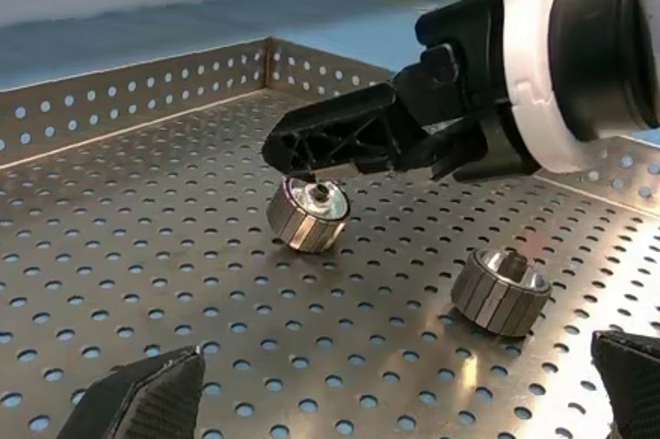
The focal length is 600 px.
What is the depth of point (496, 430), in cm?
22.0
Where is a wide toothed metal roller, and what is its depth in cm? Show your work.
Position in the image: (305, 213)
Endpoints: (273, 196), (342, 230)
Size in pixels = sqrt((342 - 273)^2 + (230 - 196)^2) = 77 px
True size: about 3.8 cm
Distance = focal length * true size / size in pixels = 600 * 3.8 / 77 = 29.6 cm
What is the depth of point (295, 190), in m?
0.287
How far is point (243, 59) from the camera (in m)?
0.488
